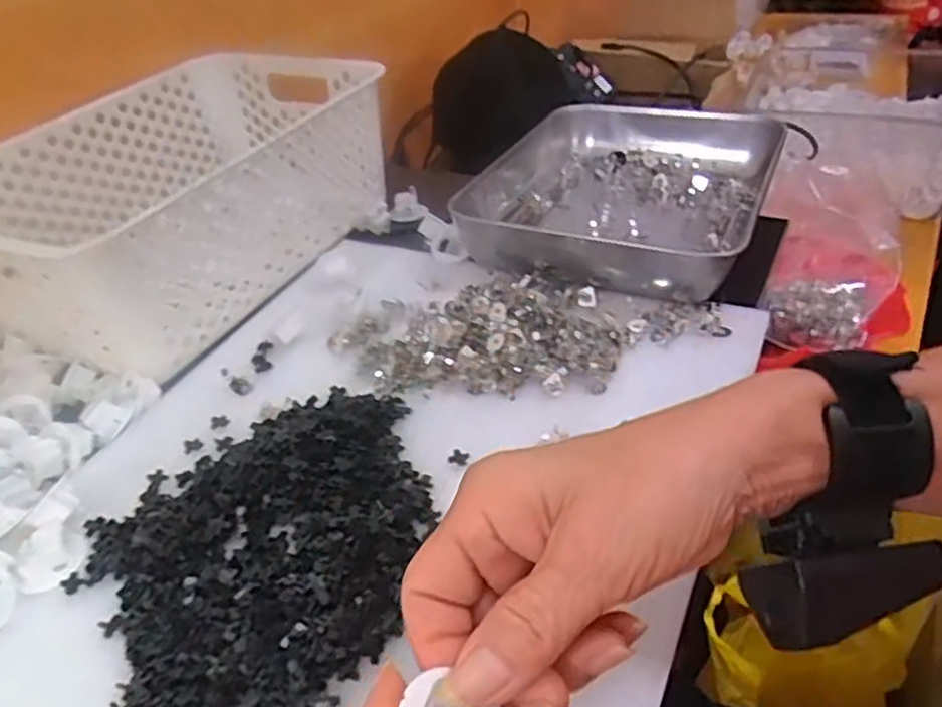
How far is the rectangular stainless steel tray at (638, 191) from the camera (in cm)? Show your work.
Endpoints: (454, 194), (758, 217)
True size ≈ 23.1 cm
Apparent size = √((758 - 454)² + (217 - 194)²) = 305 px
Focal length ≈ 710 px
Distance from the camera = focal length · true size / apparent size = 710 · 23.1 / 305 = 53.8 cm
